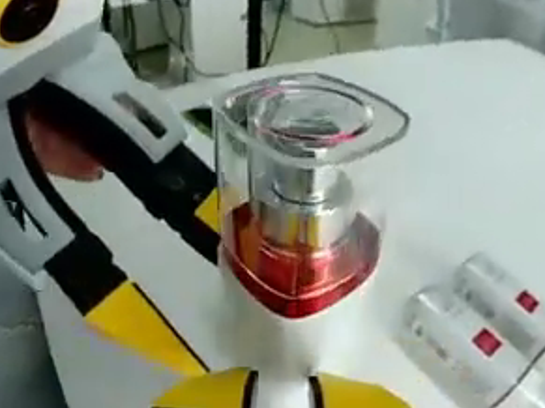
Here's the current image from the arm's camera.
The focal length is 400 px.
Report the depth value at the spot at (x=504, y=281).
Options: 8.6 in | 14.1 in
8.6 in
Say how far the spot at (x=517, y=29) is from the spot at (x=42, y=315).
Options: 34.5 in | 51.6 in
51.6 in
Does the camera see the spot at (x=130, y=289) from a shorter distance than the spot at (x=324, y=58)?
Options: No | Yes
Yes
